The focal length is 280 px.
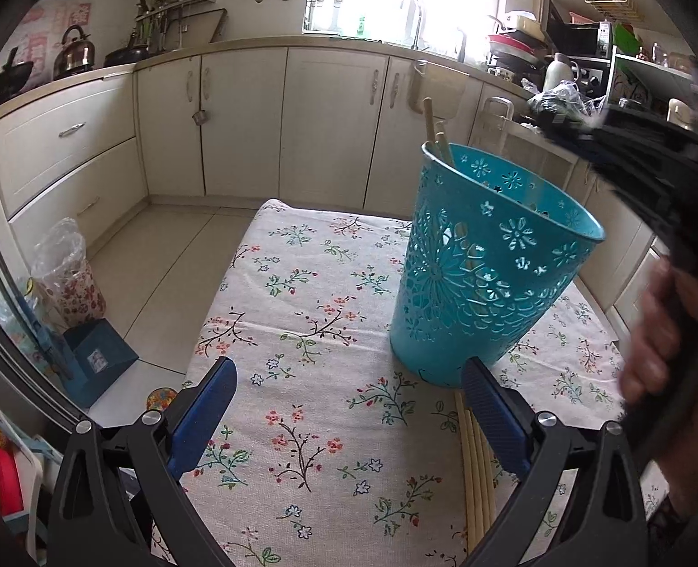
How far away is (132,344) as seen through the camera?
2.035ft

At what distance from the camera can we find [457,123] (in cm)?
89.2

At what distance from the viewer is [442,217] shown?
13.7 cm

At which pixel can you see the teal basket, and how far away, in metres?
[489, 277], 0.131 metres

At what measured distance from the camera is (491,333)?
15.4 cm

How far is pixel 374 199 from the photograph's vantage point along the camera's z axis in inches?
45.43

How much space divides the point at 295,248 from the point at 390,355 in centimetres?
16.4

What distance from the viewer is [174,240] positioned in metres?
0.99

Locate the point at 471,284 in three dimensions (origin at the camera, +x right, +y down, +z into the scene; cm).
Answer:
(6.6, 0.1, 14.1)

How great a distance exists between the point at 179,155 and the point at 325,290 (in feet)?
3.96

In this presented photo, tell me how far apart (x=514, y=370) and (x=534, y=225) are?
184 mm

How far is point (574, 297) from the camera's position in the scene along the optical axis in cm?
32.6

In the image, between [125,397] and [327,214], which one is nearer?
[327,214]

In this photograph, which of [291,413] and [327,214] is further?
[327,214]

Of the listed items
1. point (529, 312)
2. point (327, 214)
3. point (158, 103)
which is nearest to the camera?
point (529, 312)

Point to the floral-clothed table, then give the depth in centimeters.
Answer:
(304, 304), 25.6 centimeters

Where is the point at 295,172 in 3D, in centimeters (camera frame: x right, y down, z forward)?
(-22.4, -46.5, 108.5)

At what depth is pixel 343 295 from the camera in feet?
0.89

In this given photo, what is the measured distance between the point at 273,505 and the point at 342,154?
3.652 feet
